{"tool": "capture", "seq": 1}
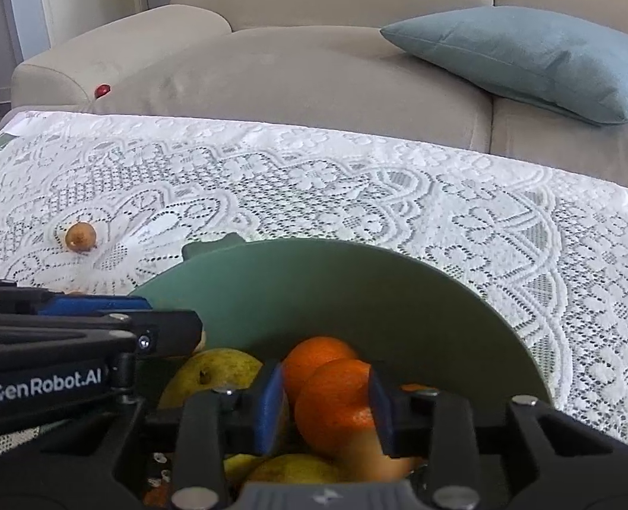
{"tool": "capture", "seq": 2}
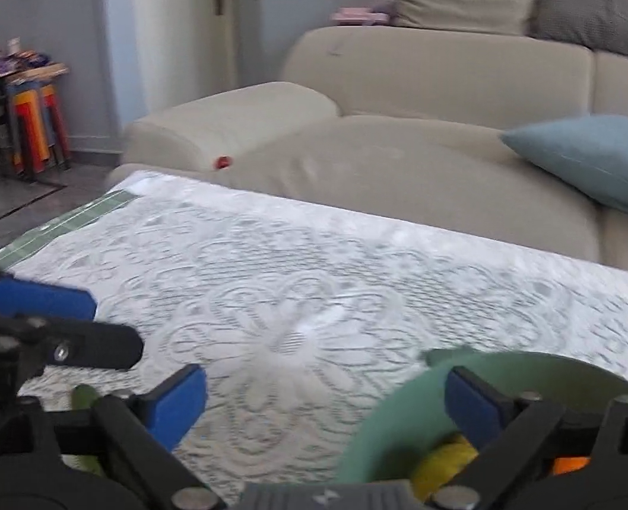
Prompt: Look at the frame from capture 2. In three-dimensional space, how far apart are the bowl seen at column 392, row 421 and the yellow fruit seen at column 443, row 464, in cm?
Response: Around 3.7 cm.

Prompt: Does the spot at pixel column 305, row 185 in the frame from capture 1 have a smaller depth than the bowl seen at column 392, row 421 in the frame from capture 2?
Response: No.

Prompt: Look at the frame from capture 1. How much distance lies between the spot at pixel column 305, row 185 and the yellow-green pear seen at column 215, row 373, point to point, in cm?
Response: Around 27.7 cm.

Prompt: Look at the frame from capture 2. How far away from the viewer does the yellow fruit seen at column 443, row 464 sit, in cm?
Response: Around 19.6 cm.

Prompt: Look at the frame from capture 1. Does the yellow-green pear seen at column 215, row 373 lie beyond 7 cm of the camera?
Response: Yes.

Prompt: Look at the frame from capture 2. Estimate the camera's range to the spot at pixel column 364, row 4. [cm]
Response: Around 138.8 cm.

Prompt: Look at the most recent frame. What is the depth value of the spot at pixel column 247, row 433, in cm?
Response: Around 30.0 cm.

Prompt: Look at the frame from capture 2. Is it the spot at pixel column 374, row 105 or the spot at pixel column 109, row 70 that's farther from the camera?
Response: The spot at pixel column 109, row 70.

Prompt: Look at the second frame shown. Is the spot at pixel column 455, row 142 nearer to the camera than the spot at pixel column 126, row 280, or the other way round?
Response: The spot at pixel column 126, row 280.

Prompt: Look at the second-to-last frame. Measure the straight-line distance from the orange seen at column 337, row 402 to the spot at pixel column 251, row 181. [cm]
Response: Around 31.0 cm.

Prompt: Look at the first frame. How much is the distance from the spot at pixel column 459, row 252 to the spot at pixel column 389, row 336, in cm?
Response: Around 14.6 cm.

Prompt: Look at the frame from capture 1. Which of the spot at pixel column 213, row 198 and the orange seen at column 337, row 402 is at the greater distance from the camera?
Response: The spot at pixel column 213, row 198.

